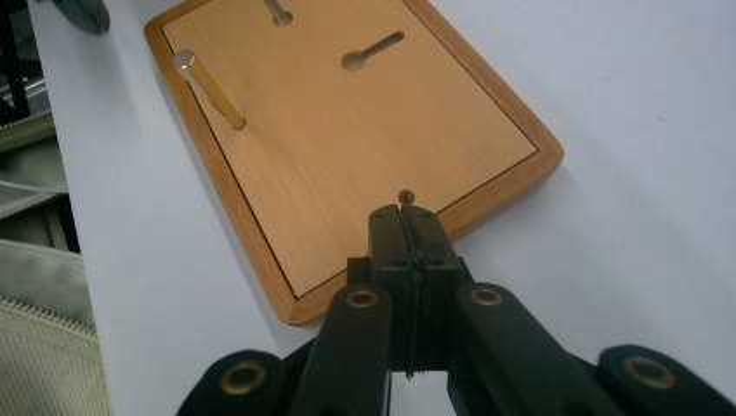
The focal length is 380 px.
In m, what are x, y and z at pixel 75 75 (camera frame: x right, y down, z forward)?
(-0.167, -0.076, 0.215)

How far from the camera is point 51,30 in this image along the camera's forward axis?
0.229m

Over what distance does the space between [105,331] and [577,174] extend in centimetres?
21.0

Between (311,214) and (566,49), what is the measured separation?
142 mm

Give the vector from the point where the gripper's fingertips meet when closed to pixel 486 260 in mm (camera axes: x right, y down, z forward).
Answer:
(38, 15, 36)

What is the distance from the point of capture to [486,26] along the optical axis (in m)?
0.187

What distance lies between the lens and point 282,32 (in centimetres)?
18.0

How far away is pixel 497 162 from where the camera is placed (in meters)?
0.143

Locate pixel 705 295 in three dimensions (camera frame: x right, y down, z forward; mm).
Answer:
(122, 32, 135)

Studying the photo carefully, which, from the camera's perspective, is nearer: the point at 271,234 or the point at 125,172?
the point at 271,234

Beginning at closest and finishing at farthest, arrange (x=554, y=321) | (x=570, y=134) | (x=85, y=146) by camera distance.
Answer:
(x=554, y=321), (x=570, y=134), (x=85, y=146)

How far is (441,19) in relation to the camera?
16.9cm

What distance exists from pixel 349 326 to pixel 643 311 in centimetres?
12.8

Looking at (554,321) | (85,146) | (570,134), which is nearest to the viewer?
(554,321)

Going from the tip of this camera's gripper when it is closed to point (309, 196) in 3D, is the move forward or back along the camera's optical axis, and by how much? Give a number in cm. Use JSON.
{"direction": "forward", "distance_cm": 3.8}

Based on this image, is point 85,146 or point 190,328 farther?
point 85,146

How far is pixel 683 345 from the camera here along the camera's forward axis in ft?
0.428

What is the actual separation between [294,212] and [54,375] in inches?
5.45

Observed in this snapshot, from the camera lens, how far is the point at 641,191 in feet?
0.493

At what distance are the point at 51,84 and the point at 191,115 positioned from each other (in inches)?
4.48

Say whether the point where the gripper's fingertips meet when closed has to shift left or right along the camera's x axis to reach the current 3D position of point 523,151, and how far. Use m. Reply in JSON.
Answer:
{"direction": "right", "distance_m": 0.050}

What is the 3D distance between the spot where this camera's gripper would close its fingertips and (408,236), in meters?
0.022

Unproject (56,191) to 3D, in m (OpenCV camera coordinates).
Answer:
(-0.175, -0.009, 0.210)

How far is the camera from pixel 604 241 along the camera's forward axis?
0.146 meters

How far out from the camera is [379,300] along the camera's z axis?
0.069 m

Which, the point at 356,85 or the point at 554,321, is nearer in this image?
the point at 554,321
